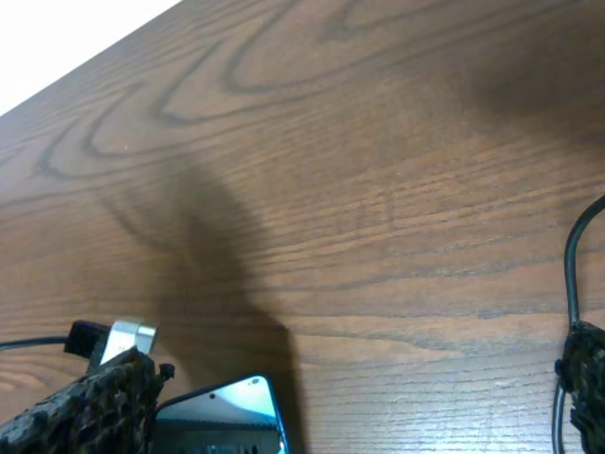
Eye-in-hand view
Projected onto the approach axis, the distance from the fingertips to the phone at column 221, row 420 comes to 12.1 cm.
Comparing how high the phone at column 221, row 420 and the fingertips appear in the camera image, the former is lower.
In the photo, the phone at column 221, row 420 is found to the left of the gripper.
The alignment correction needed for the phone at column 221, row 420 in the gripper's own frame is 8.0 cm to the left and 16.1 cm down.
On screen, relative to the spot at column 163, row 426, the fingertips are higher.
